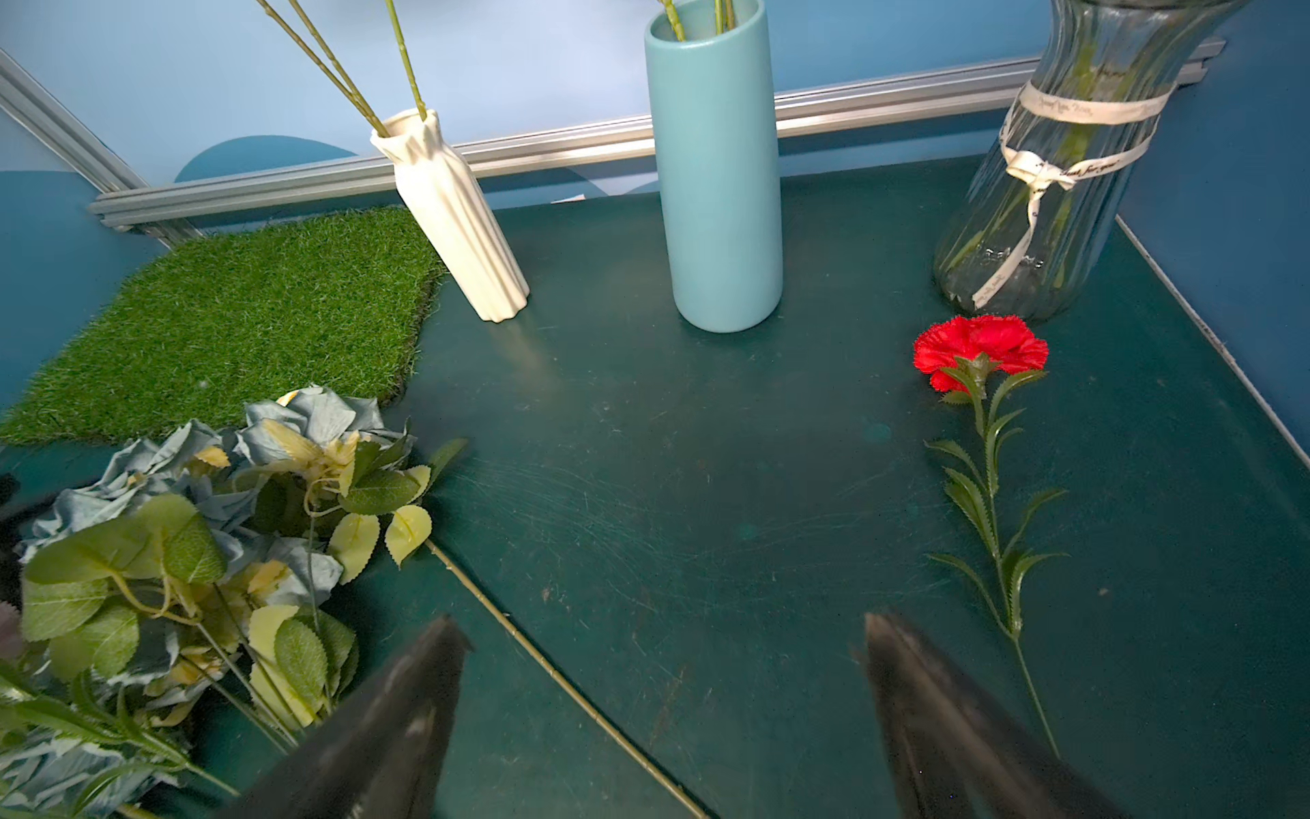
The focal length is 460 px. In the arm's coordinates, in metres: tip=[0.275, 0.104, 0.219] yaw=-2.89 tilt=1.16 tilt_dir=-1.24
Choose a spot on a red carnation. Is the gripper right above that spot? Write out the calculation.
Red carnation: at (973, 347)
Where the gripper would land: (723, 737)
Error right in the image ≈ 0.190 m
Error up in the image ≈ 0.199 m
Image right, in the arm's axes = (cos(yaw), sin(yaw)) = (cos(-2.89), sin(-2.89)) = (-0.969, -0.249)
Image up, in the arm's axes = (-sin(yaw), cos(yaw)) = (0.249, -0.969)
Move = error right * image right + error up * image up = 0.190 * (-0.969, -0.249) + 0.199 * (0.249, -0.969) = (-0.135, -0.240) m
Target = tip + move = (0.275, 0.104) + (-0.135, -0.240) = (0.140, -0.136) m
Length of the move = sqrt((-0.135)^2 + (-0.240)^2) = 0.275 m
Lined up (within 0.02 m)? 0.275 >= 0.02, so no
